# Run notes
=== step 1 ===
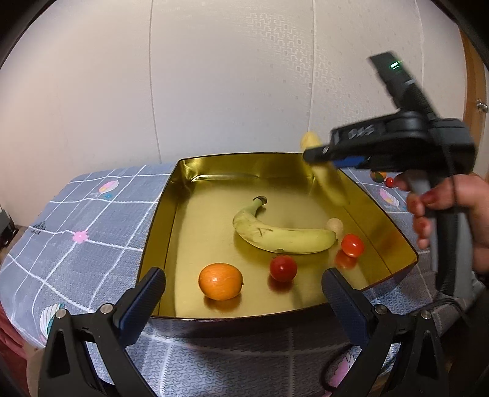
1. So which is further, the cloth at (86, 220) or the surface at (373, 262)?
the cloth at (86, 220)
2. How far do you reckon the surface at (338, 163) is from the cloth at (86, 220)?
roughly 16.2 inches
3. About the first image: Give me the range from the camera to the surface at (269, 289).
It's roughly 7.0 inches from the lens.
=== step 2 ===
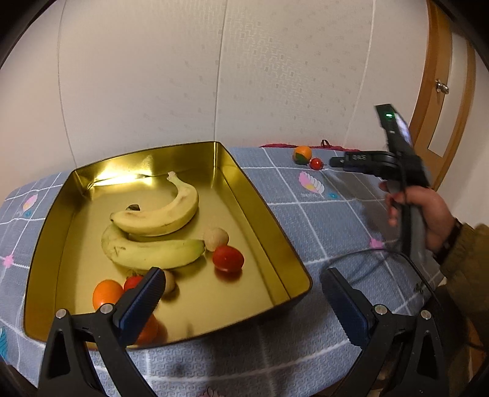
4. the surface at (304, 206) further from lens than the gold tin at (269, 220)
Yes
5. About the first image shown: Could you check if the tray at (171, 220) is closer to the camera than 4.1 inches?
No
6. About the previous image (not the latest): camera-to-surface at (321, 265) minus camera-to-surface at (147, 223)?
Depth difference is -2.4 inches.
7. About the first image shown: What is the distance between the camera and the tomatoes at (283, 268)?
Roughly 6.9 inches from the viewpoint.
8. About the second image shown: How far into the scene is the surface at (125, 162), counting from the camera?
Looks like 10.5 inches.
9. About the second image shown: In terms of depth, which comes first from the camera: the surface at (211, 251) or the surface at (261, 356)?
The surface at (261, 356) is in front.
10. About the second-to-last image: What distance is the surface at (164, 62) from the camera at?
It's 12.4 inches away.
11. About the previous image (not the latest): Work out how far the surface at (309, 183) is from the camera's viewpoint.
Close to 13.8 inches.
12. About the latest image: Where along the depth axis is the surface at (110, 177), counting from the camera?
Maybe 10.6 inches.
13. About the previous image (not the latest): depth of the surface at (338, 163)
The surface at (338, 163) sits about 7.6 inches away.
